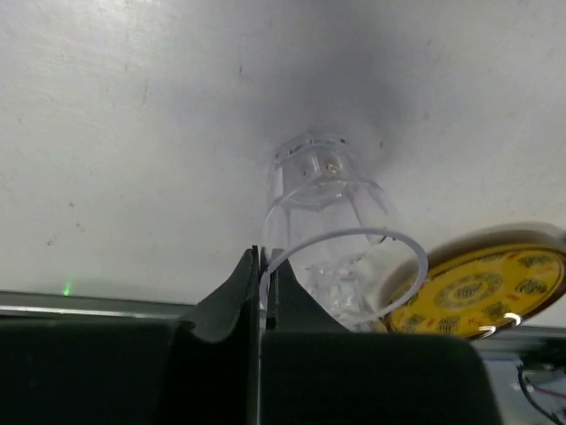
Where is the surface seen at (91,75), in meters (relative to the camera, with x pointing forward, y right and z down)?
(0.138, -0.074, -0.053)

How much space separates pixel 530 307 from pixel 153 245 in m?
0.32

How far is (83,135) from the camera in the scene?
0.16 metres

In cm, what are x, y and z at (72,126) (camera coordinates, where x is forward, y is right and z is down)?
(15.2, -9.0, -3.7)

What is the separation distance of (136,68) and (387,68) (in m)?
0.10

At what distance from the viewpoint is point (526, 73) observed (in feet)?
0.53

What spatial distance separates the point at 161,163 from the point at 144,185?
1.8cm

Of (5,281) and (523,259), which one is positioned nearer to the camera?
(5,281)

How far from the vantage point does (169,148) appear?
0.544 feet

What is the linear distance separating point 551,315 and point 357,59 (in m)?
0.37

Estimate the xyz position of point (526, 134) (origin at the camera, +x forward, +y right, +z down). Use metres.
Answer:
(0.186, 0.127, -0.041)

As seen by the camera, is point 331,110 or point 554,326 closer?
point 331,110

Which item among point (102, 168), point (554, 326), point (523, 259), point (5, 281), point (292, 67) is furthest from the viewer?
point (554, 326)

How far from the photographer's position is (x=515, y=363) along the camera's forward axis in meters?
0.45

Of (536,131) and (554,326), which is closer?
(536,131)

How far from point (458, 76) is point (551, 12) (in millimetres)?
39

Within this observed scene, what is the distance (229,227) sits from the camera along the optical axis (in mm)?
209

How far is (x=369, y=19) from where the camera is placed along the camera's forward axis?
0.14 m

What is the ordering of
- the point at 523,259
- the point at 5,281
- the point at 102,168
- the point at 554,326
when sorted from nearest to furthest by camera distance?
the point at 102,168 < the point at 5,281 < the point at 523,259 < the point at 554,326

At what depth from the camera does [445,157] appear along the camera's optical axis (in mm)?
191

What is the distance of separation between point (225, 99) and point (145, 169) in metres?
0.05

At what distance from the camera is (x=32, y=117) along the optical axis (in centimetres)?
14.8

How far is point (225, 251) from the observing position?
226 millimetres
